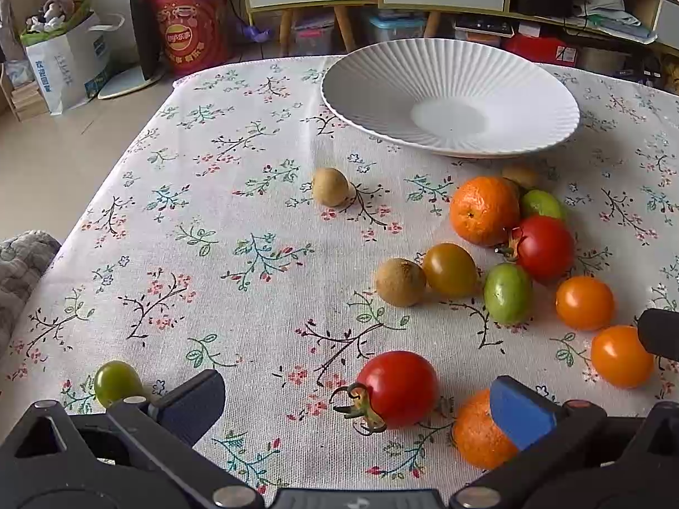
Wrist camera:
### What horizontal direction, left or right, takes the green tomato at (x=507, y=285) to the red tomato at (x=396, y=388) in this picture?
left

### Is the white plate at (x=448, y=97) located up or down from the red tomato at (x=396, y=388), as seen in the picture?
up

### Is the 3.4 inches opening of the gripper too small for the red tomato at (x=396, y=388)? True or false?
false

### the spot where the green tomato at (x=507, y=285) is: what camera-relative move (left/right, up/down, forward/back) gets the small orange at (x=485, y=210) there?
0.2 inches to the right, 1.7 inches down, 0.8 inches back

